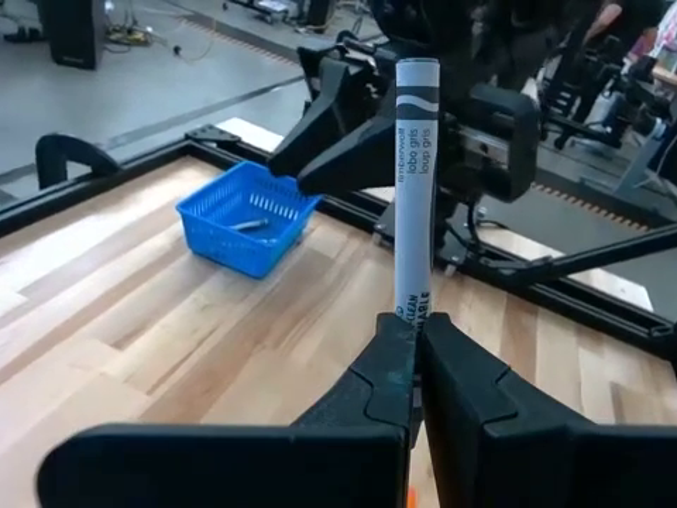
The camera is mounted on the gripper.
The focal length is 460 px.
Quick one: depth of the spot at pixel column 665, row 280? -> 103.0 inches
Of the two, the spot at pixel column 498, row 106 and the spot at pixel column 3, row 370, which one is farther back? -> the spot at pixel column 3, row 370
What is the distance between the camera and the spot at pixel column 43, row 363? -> 14.4 inches
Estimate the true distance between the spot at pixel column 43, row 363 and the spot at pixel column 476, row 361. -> 15.3 inches
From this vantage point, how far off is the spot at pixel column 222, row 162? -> 26.8 inches
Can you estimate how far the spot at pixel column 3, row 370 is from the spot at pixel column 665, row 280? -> 125.4 inches
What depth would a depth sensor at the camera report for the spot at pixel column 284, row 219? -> 23.7 inches
